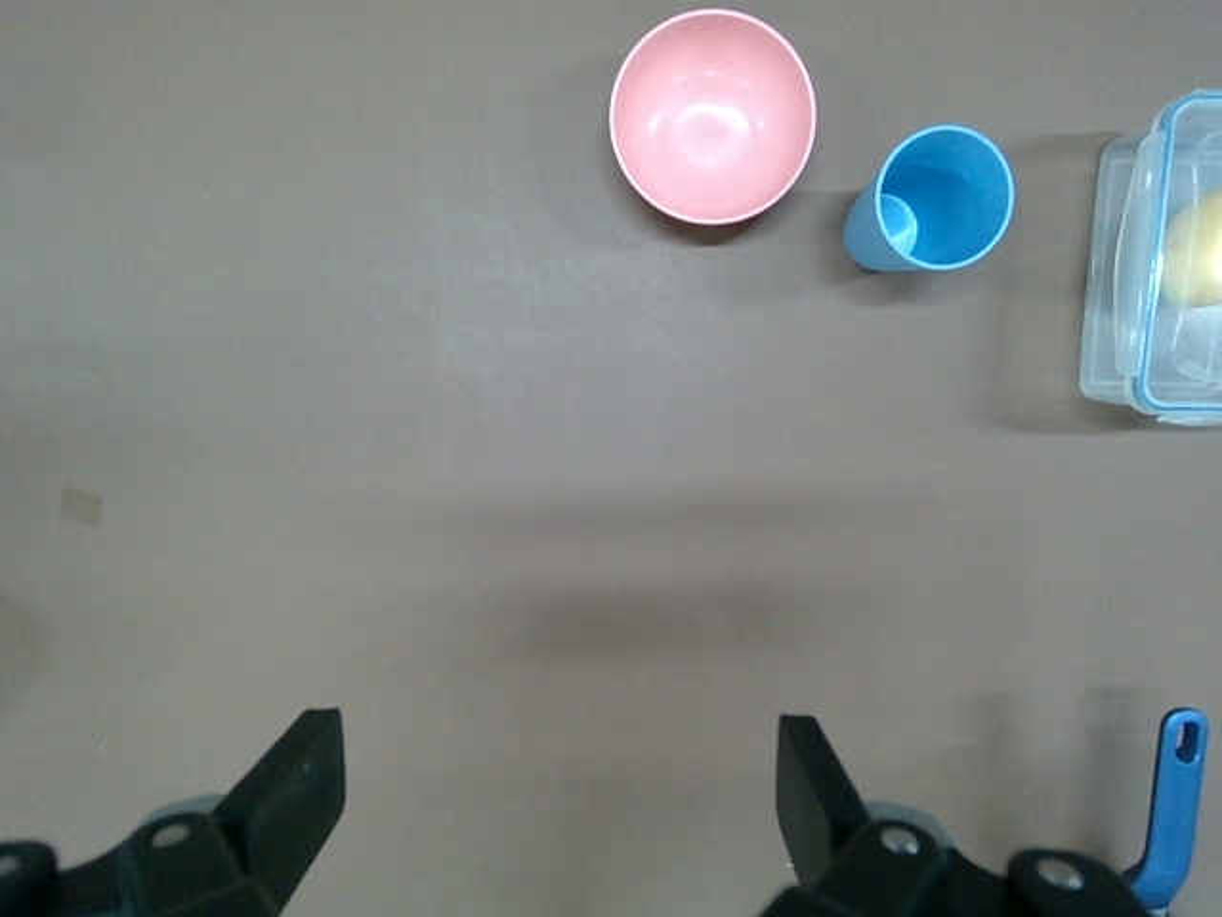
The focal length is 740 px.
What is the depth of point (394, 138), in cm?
53.3
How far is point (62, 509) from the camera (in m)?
0.559
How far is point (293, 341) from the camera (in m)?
0.548
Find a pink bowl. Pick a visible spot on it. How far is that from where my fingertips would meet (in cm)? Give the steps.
Where the fingertips would meet: at (567, 730), depth ~ 16.4 cm
Pink bowl: at (715, 94), depth ~ 51.3 cm
Forward = object depth - fingertip depth = 51.3 - 16.4 = 34.9 cm
Right of the fingertips ~ 8.0 cm
Down from the fingertips ~ -31.6 cm
Distance = sqrt(forward**2 + right**2 + down**2) = sqrt(34.9**2 + 8.0**2 + (-31.6)**2) = 47.8 cm
